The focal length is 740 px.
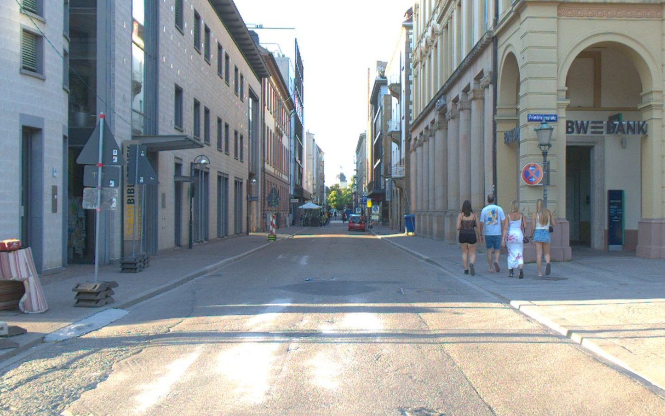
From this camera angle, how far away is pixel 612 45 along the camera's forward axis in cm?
2121

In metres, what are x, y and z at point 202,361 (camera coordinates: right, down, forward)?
(-1.28, 1.44, 7.42)

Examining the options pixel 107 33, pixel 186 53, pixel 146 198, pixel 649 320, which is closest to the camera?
pixel 649 320

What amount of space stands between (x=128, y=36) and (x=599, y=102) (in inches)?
602

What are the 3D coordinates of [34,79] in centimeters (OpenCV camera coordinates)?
(-644, -265, 1640)

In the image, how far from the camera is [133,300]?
42.8ft

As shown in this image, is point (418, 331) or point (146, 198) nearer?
point (418, 331)

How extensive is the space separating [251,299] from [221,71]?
91.5 ft

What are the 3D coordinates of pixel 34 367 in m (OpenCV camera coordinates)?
(-2.95, 1.51, 7.53)

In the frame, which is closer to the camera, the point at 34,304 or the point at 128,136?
the point at 34,304

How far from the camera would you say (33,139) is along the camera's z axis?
55.1 feet

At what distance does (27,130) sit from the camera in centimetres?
1662

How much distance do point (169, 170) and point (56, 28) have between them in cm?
987

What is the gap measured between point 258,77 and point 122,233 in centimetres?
3783

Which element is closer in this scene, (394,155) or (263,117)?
(263,117)

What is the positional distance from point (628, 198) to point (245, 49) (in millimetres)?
29518

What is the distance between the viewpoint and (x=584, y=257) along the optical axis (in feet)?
69.2

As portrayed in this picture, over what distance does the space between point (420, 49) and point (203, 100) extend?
1831cm

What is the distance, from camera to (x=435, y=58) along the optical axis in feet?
137

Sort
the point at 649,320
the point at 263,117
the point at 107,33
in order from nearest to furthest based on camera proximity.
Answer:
the point at 649,320 < the point at 107,33 < the point at 263,117

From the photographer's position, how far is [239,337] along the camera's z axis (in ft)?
28.7

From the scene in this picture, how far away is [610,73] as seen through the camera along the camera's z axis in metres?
24.7

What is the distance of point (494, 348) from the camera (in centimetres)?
796
